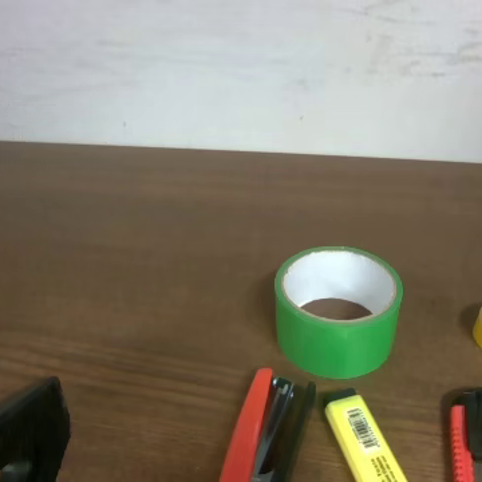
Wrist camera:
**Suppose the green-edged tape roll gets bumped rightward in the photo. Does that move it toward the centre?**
no

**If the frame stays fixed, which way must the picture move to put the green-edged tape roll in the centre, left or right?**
left

